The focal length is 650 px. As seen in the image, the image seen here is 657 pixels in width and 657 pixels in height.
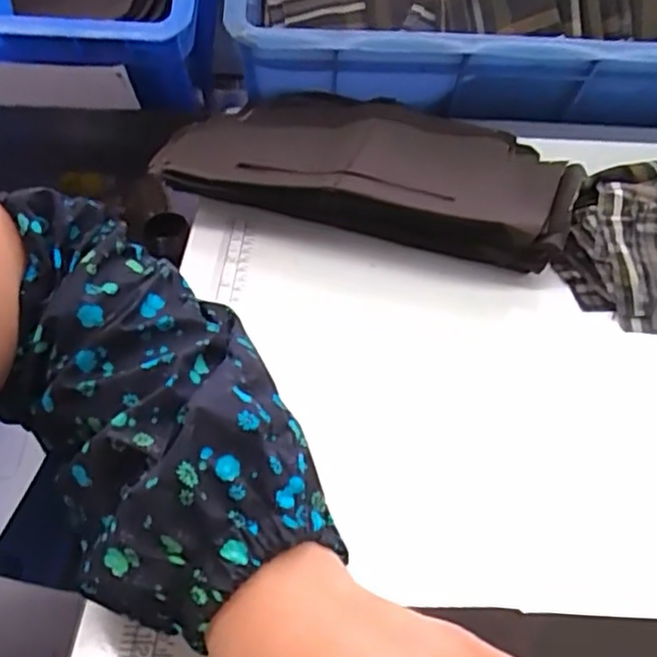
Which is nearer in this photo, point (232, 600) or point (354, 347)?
point (232, 600)

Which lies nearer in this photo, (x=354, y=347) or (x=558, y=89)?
(x=354, y=347)

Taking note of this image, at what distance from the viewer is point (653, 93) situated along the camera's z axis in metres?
0.59

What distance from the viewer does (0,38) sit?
21.18 inches

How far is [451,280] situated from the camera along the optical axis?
45.2 cm

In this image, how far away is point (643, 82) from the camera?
22.71 inches

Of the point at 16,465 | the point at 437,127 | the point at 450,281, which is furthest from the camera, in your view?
the point at 16,465

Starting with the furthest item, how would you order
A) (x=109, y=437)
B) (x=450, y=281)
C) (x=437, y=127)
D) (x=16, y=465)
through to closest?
(x=16, y=465)
(x=437, y=127)
(x=450, y=281)
(x=109, y=437)

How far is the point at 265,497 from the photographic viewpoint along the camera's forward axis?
0.24m

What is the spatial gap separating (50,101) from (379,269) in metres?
0.36

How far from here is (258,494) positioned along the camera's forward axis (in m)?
0.24

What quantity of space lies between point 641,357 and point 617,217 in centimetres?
9.9

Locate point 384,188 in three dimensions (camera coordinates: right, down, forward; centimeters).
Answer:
(3.9, -9.5, 44.6)

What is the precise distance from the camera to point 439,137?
528 mm

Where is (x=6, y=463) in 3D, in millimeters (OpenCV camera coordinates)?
(-357, 151, 726)

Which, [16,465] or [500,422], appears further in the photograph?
[16,465]

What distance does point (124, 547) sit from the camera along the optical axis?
0.23 meters

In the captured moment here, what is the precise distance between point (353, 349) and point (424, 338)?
0.05m

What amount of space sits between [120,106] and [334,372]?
0.31 meters

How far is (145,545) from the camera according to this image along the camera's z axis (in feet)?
0.76

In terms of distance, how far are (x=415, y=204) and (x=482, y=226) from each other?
4.8cm

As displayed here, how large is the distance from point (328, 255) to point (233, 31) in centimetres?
21.5

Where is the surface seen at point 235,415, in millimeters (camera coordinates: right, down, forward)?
(-35, 33, 246)
